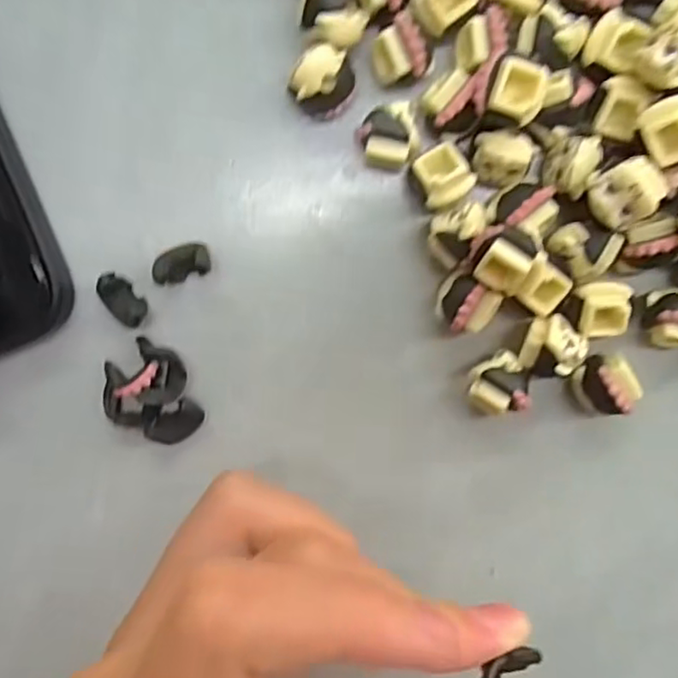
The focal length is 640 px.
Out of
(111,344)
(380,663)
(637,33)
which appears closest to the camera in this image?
(380,663)

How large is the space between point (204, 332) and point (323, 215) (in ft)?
0.152

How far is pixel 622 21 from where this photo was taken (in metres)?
0.154

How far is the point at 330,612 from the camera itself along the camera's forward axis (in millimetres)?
98

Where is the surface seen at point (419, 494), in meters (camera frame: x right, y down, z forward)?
(0.023, 0.044, 0.182)

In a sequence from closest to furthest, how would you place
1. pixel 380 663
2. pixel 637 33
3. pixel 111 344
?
pixel 380 663
pixel 637 33
pixel 111 344

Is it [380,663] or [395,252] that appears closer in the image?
[380,663]

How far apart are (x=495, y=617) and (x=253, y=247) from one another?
10.8 cm

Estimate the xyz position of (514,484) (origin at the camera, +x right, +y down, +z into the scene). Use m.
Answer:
(0.049, 0.041, 0.181)

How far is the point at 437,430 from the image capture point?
179 millimetres

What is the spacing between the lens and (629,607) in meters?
0.182

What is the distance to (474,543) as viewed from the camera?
183 millimetres

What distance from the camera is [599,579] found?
181mm

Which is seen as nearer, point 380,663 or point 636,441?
point 380,663

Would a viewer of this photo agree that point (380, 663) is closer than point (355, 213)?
Yes

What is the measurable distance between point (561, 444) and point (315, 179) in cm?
10.0

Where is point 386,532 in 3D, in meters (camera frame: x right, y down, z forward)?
(0.014, 0.055, 0.183)

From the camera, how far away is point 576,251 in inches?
6.30

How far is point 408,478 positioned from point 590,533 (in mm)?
54

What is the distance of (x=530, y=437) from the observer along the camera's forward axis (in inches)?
7.03

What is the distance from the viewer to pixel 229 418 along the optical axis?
0.181 metres

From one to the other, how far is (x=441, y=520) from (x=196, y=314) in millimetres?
91

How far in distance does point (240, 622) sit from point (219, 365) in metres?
0.098
